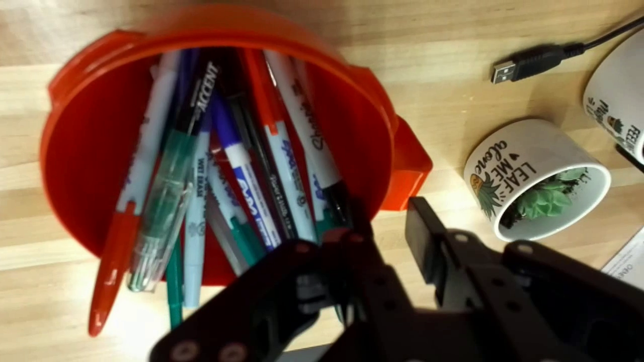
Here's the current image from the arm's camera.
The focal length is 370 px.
What's the camera depth reading for the surface at x=313, y=14? (Unit: cm)
Answer: 18.6 cm
Depth estimate for the surface at x=161, y=184, please. (Unit: cm)
Answer: 14.0 cm
the surface at x=422, y=116 further than 20 cm from cam
Return a boolean.
Answer: True
